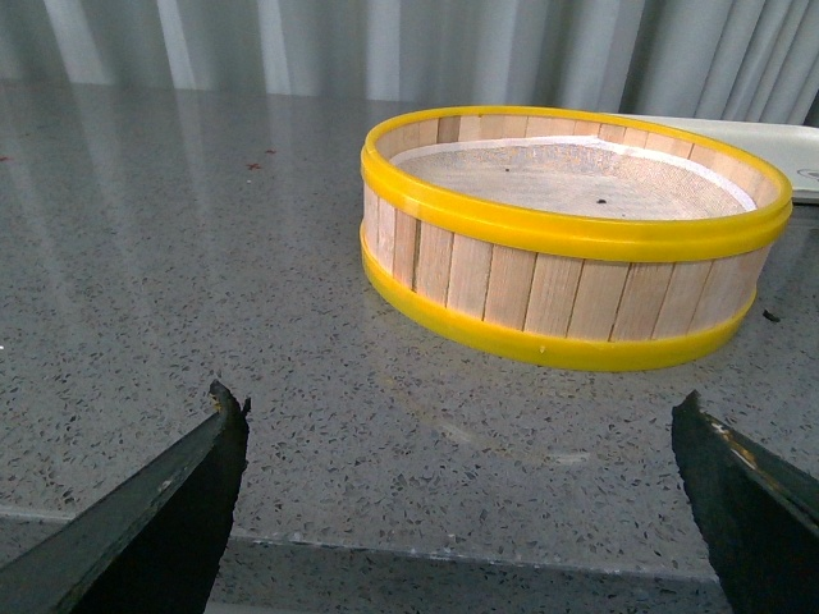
What left-right shift would put the TCP in line with the steamer basket @ x=564, y=288? Answer: Right: 2.1 inches
Distance from the jaw tips to the steamer basket @ x=564, y=288 along the approach axis? Answer: 4.0 inches
